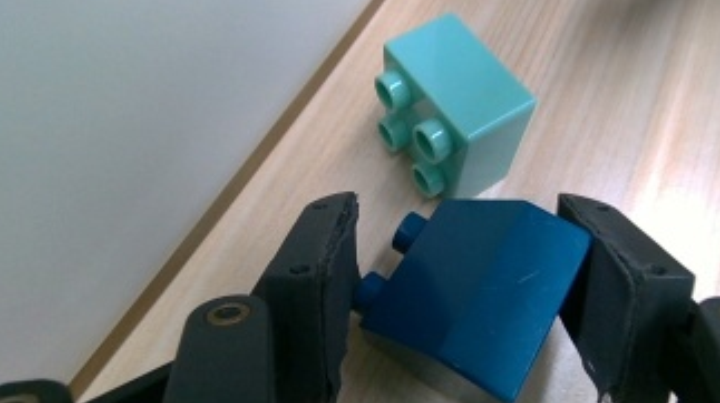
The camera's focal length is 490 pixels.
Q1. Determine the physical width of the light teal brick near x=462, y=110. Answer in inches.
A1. The light teal brick near x=462, y=110 has a width of 1.3 in.

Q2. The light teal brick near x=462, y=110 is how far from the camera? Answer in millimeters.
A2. In camera coordinates, the light teal brick near x=462, y=110 has a depth of 100 mm.

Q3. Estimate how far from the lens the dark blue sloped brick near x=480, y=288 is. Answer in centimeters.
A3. The estimated depth of the dark blue sloped brick near x=480, y=288 from the camera is 7.0 cm.

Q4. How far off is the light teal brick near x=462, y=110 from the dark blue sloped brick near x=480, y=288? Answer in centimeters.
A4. The distance of the dark blue sloped brick near x=480, y=288 from the light teal brick near x=462, y=110 is about 4.4 cm.

